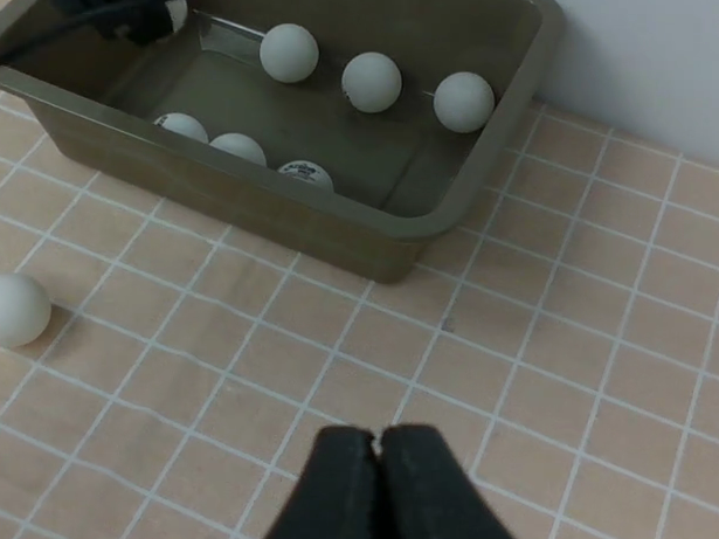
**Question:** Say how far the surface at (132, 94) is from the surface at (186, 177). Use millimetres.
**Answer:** 136 mm.

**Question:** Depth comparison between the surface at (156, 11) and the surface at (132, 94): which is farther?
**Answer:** The surface at (132, 94).

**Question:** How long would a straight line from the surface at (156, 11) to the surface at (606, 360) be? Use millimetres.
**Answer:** 318 mm.

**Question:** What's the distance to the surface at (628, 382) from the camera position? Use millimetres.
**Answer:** 600 mm.

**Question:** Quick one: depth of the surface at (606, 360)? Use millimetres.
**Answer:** 608 mm.

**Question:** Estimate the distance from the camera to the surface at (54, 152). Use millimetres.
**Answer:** 686 mm.

